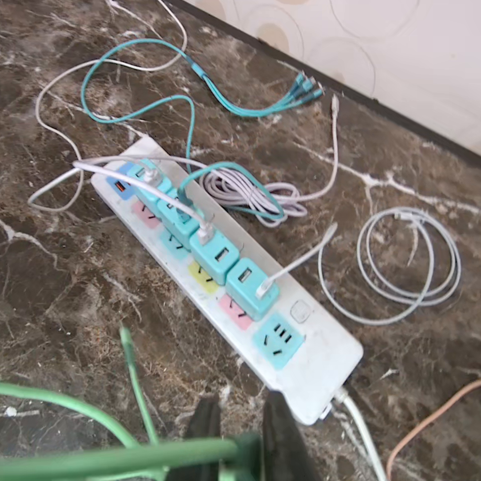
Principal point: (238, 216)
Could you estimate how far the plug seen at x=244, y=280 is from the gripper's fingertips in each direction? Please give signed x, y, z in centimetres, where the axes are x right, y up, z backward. (0.3, 0.6, -16.7)
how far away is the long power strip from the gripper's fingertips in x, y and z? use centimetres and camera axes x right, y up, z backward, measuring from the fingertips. (5.5, -6.6, -18.5)
